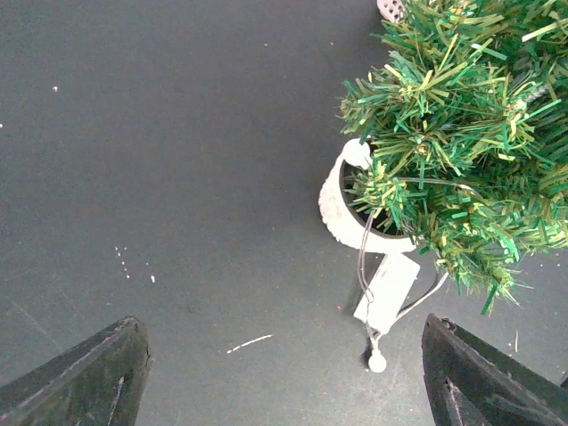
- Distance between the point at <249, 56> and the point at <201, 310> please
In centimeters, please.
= 28.0
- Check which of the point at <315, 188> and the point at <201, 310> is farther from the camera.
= point at <315, 188>
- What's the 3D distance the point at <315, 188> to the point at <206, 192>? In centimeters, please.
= 11.2
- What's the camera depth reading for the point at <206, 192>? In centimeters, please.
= 33.9
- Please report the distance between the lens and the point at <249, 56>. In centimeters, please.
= 39.8
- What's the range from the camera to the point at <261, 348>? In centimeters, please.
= 31.1
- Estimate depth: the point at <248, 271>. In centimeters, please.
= 32.8
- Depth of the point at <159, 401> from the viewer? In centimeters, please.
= 28.0
